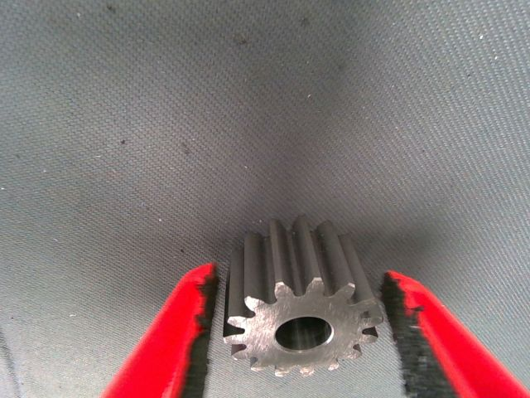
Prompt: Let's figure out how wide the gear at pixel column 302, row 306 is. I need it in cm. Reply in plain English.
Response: The width of the gear at pixel column 302, row 306 is 3.8 centimeters.

